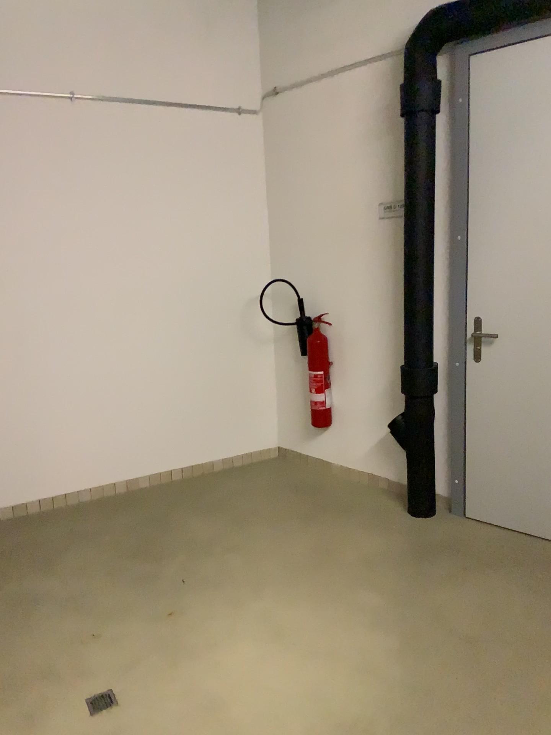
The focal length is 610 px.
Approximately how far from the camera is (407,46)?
9.78ft

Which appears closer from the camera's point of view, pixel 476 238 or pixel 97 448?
pixel 476 238

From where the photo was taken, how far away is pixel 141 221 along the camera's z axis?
3.73 m

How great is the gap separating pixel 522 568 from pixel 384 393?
126cm

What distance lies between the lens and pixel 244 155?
13.2ft

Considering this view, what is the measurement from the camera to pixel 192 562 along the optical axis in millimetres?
2963

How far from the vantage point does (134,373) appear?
385cm

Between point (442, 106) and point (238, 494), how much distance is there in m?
2.43

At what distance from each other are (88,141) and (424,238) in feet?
6.54

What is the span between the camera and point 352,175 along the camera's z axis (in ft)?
11.6

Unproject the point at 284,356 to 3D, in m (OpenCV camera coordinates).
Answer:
(0.07, -0.02, 4.25)

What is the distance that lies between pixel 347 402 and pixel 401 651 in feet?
5.89

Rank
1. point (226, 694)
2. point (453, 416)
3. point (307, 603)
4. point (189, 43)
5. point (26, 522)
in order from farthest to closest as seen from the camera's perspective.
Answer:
point (189, 43), point (26, 522), point (453, 416), point (307, 603), point (226, 694)

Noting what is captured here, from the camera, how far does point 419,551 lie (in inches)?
116

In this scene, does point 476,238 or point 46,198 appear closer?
point 476,238

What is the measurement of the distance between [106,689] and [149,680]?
5.8 inches

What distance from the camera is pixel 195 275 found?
13.0 feet

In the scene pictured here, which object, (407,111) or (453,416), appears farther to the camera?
(453,416)

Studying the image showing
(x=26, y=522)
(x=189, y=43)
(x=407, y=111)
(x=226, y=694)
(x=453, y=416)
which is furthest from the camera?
(x=189, y=43)

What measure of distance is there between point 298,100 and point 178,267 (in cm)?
127

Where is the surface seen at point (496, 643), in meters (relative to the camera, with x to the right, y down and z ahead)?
(0.82, 1.05, 2.26)

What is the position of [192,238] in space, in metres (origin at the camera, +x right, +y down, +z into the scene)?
(-0.53, -0.78, 3.91)

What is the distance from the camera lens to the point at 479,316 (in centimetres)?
305
